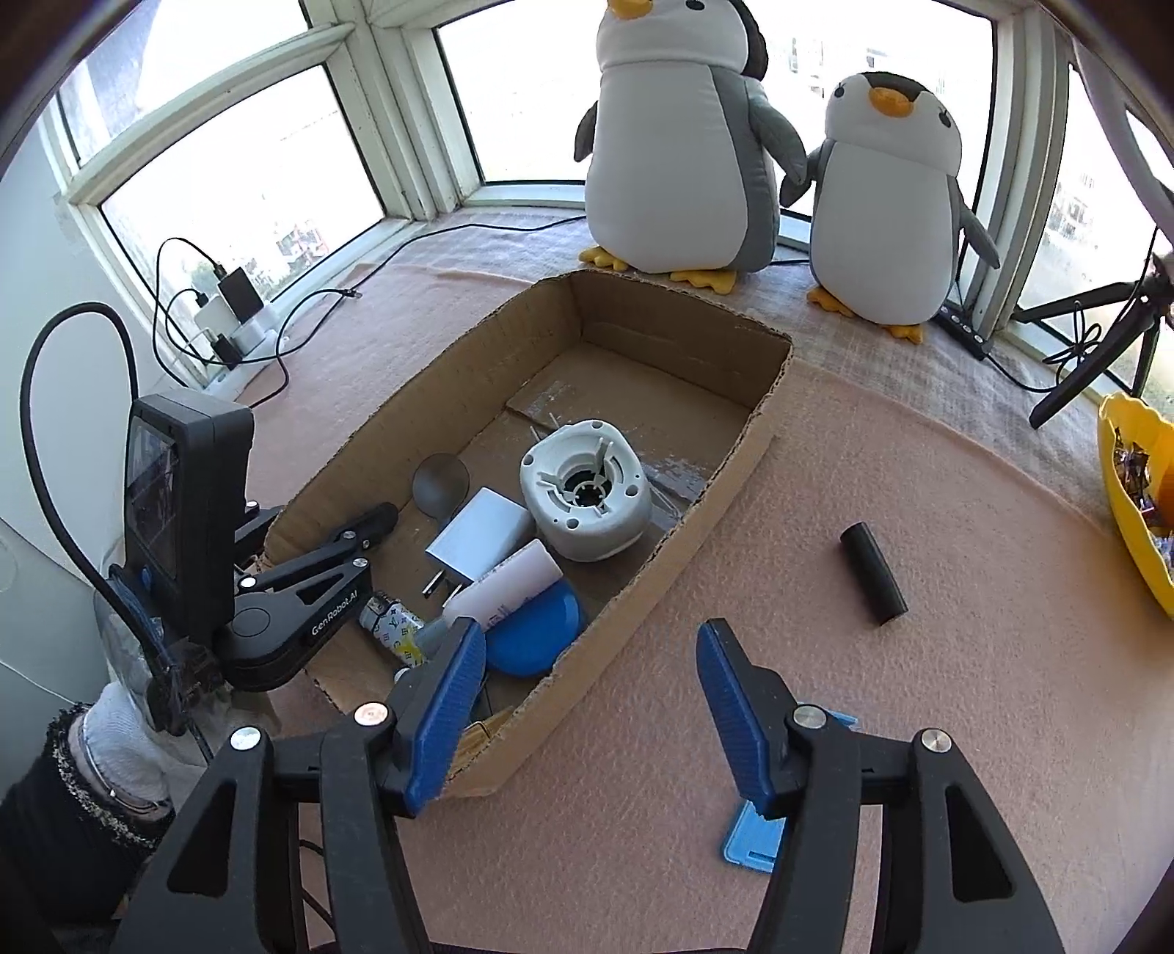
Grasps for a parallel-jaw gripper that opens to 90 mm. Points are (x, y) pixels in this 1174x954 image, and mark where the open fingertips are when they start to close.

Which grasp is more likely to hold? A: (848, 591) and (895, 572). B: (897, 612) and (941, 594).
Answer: A

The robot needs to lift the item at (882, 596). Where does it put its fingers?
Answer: [[843, 589], [895, 564]]

